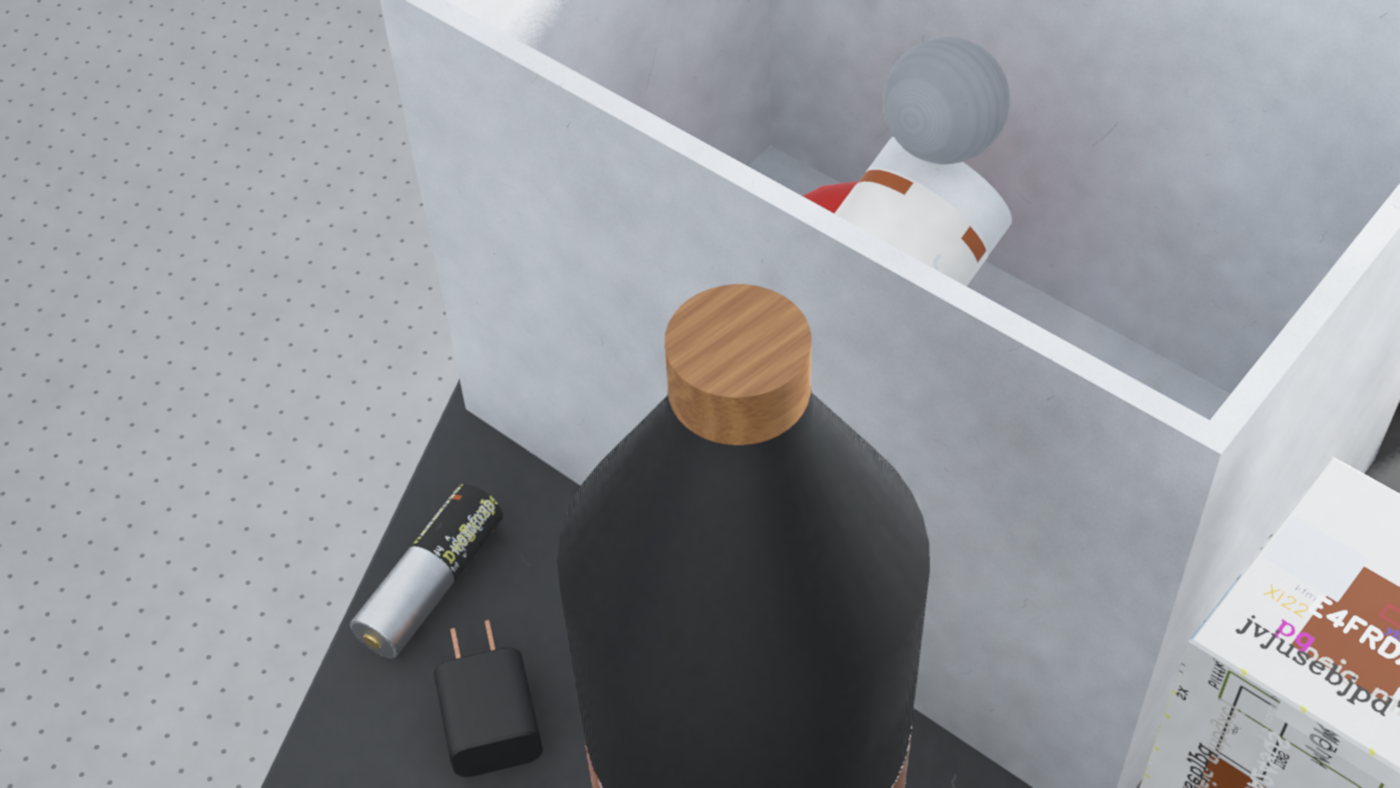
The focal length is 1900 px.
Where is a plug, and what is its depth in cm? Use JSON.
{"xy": [487, 710], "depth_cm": 66.1}
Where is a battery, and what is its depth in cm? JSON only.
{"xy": [426, 571], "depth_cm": 70.0}
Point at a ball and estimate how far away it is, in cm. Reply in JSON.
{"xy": [946, 100], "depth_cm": 62.3}
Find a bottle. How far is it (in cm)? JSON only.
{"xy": [744, 574], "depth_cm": 40.6}
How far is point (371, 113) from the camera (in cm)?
208.4
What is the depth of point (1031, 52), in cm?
70.9
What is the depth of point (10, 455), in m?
1.81
